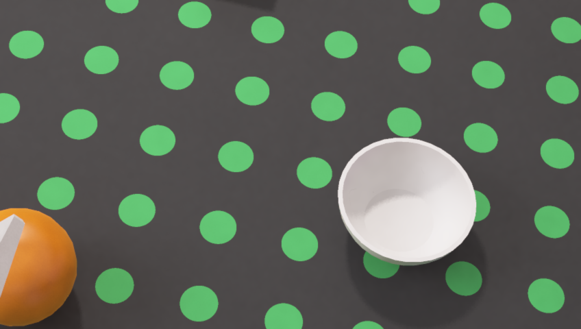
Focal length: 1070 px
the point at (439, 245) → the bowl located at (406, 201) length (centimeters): 4
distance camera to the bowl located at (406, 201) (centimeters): 76
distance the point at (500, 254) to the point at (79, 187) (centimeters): 30
